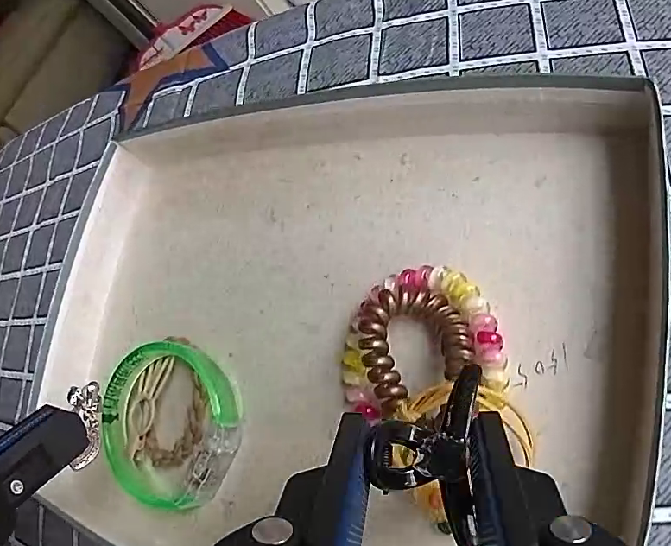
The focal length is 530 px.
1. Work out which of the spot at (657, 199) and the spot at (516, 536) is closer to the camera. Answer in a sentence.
Of the spot at (516, 536) and the spot at (657, 199), the one nearer the lens is the spot at (516, 536).
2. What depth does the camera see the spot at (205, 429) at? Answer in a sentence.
The spot at (205, 429) is at a depth of 22.2 centimetres.
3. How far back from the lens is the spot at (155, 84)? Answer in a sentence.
Relative to the camera, the spot at (155, 84) sits at a depth of 35.1 centimetres.
